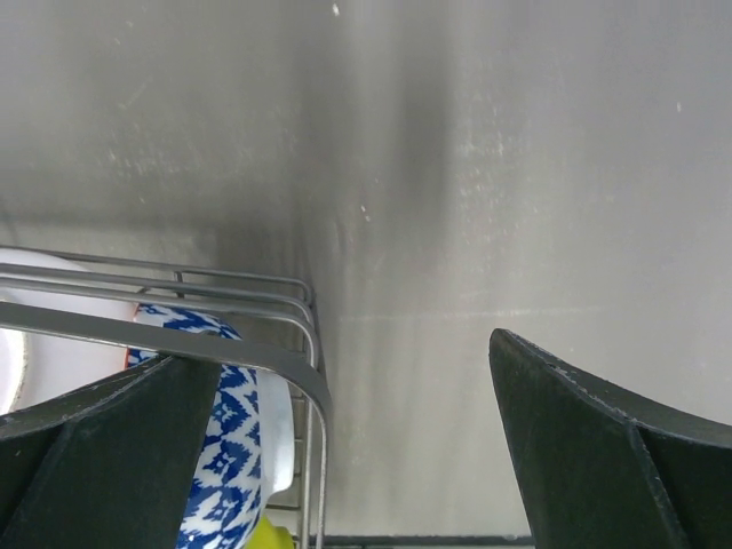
Has the spot at pixel (235, 391) got more than 7 centimeters of space between it and the camera? Return a boolean.
=> true
Can you estimate how far the spot at pixel (370, 286) is from the spot at pixel (178, 32)?
=> 14.3 centimeters
depth from camera for the spot at pixel (178, 32)
=> 18.7 centimeters
What is the Euclidean distance between the spot at pixel (464, 215) and the spot at pixel (235, 391)?
=> 12.9 centimeters
What's the camera depth reading for the spot at pixel (585, 356)?
=> 24.3 centimeters
